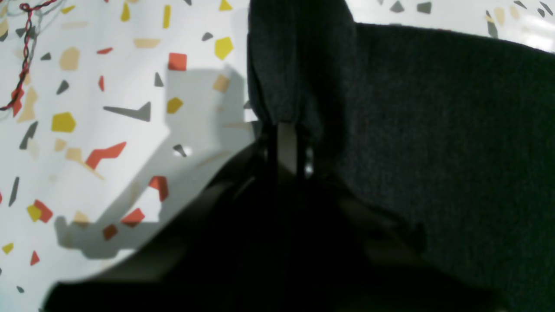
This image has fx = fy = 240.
The depth of pixel (17, 58) is 15.8 cm.
